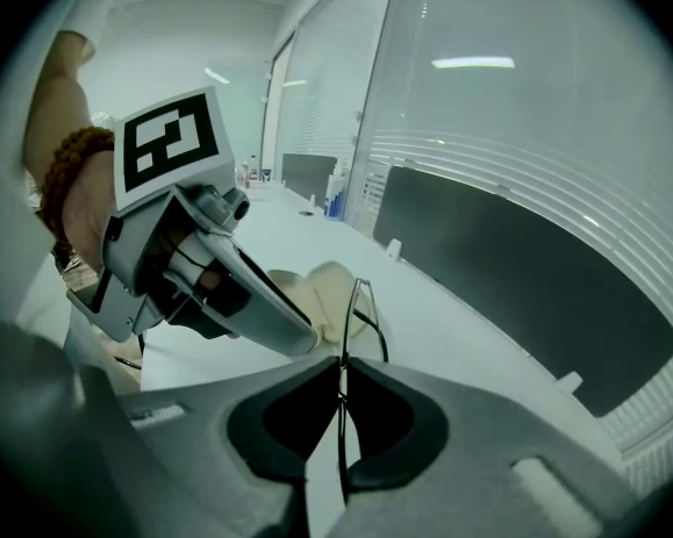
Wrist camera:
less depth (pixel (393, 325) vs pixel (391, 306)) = Pixel (393, 325)
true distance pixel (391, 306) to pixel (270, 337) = 27 cm
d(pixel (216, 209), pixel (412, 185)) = 45 cm
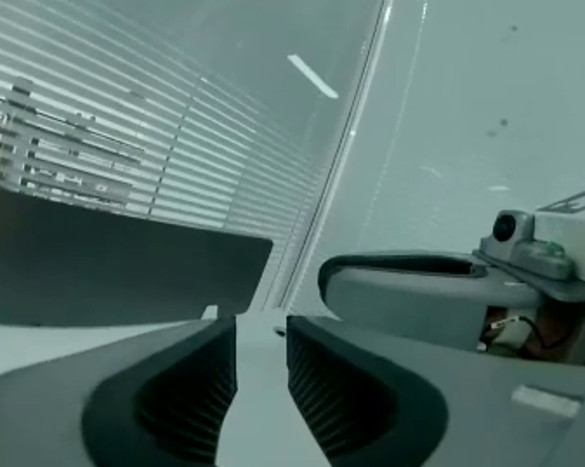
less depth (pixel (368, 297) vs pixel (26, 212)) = Pixel (368, 297)
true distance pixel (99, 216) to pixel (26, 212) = 12 cm
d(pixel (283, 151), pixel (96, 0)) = 57 cm
